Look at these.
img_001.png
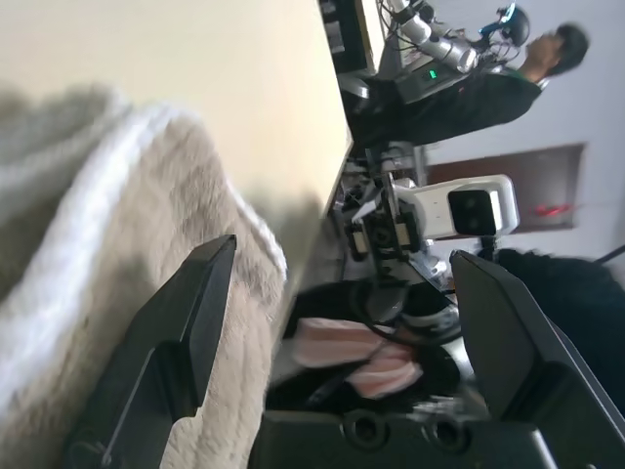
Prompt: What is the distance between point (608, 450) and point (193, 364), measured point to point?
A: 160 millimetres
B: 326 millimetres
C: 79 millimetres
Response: C

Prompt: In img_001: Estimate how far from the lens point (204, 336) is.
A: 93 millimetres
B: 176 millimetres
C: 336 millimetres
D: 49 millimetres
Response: A

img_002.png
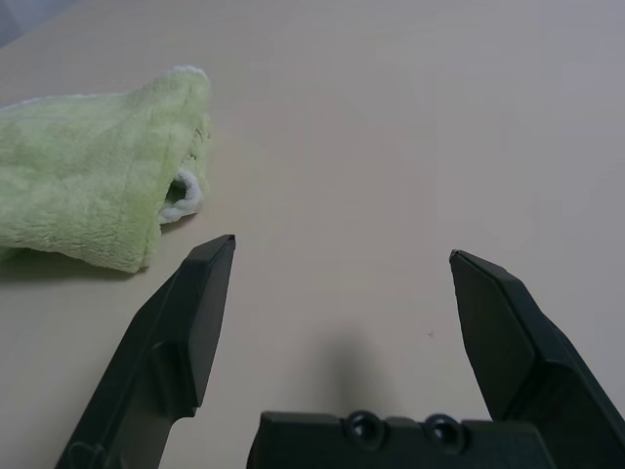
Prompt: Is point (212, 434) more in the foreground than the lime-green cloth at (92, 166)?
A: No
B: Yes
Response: B

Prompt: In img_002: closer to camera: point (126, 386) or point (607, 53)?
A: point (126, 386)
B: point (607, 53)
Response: A

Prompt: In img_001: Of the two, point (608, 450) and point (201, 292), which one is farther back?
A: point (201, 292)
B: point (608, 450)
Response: A

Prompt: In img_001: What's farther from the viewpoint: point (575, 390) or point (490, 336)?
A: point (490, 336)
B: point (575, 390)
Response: A

